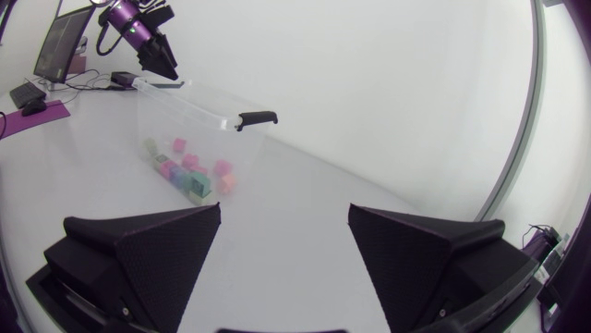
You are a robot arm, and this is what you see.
From the camera's viewpoint, is the spot at pixel (248, 13) closer in than the spot at pixel (314, 319)?
No.

From the camera's viewpoint, is the spot at pixel (296, 103) closer in than the spot at pixel (181, 206)?
No.

From the camera's viewpoint, is the spot at pixel (451, 183) closer in than the spot at pixel (426, 23)?
No.

From where this photo was taken, how far away is the spot at pixel (414, 136)?
66.6cm.

In three-dimensional space, how far apart are the spot at pixel (296, 103) and the spot at pixel (181, 206)?
56.8cm.

What's the straight distance from the spot at pixel (314, 319) over to the spot at pixel (248, 13)?
96.8cm.

What's the distance between the spot at pixel (414, 136) and the spot at pixel (451, 183)?
27.0cm.

